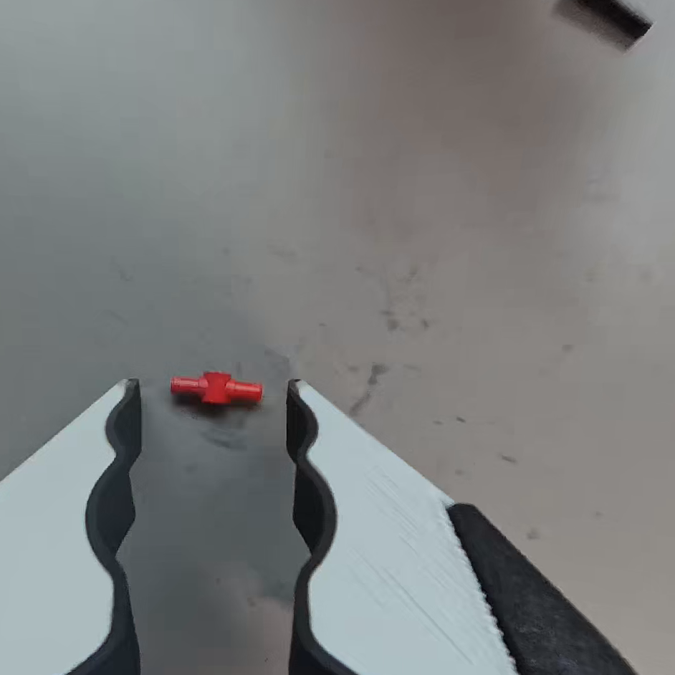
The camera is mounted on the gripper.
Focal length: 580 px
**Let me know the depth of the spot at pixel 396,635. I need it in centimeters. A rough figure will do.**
7

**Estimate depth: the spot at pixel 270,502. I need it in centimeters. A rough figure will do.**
15

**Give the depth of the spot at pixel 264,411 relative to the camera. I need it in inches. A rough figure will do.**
6

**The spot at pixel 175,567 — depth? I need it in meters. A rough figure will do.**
0.14

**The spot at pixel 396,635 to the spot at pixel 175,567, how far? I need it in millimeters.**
91

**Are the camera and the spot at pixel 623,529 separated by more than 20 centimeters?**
no

